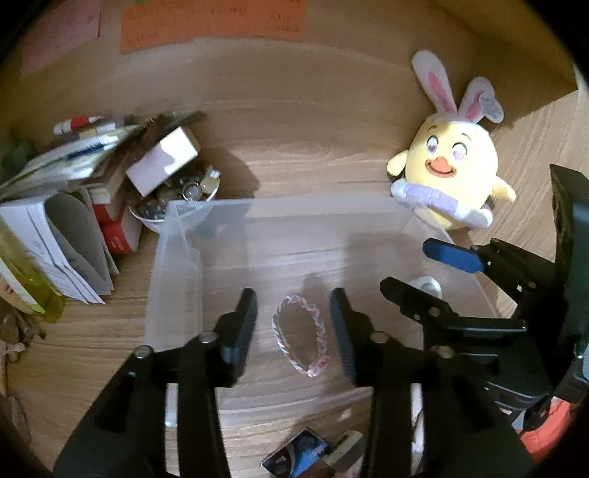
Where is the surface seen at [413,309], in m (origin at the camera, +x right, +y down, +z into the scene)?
(0.074, 0.045, 0.121)

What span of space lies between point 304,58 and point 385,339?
0.933 ft

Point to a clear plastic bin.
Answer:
[176,257]

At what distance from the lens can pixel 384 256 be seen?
26.4cm

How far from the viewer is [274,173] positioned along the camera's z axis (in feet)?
1.04

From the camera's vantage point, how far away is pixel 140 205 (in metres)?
0.19

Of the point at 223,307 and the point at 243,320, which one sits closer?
the point at 243,320

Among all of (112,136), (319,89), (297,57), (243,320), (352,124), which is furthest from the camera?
(352,124)

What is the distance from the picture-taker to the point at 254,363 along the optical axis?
16.3cm

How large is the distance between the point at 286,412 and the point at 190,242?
17.1 cm

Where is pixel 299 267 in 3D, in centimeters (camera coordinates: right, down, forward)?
(0.6, 3.1, 23.8)

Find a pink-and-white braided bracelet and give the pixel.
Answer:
[298,332]

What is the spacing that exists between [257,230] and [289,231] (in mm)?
32

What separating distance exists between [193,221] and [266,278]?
91mm

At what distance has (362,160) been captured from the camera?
34.4 centimetres

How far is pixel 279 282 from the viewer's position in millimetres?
222

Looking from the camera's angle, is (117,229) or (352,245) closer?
(117,229)

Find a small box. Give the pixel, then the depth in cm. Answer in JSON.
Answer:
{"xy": [161, 165], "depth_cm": 18.1}

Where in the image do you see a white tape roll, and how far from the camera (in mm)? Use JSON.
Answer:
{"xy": [427, 285], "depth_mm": 206}

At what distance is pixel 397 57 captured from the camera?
0.712 feet

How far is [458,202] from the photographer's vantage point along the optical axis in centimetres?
23.1
